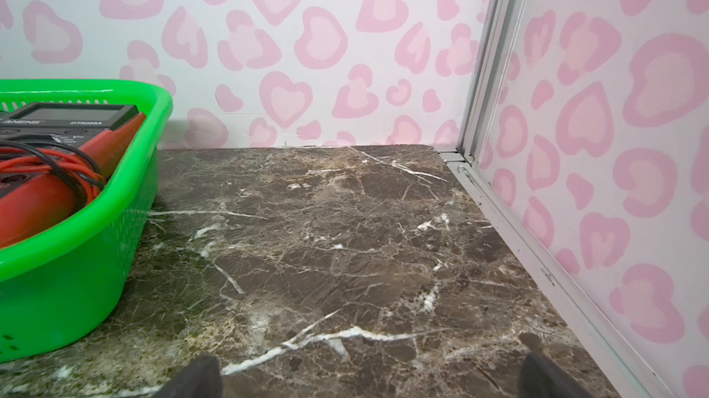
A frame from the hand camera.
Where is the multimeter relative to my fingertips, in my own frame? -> Left by 0.223 meters, up by 0.025 meters and forward by 0.170 meters
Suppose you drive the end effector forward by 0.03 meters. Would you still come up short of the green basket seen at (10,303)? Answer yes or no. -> Yes
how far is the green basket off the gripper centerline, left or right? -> Left by 0.187 meters
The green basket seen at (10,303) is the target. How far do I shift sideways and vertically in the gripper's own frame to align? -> Left by 0.187 meters and down by 0.032 meters
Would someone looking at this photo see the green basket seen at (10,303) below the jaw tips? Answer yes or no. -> No
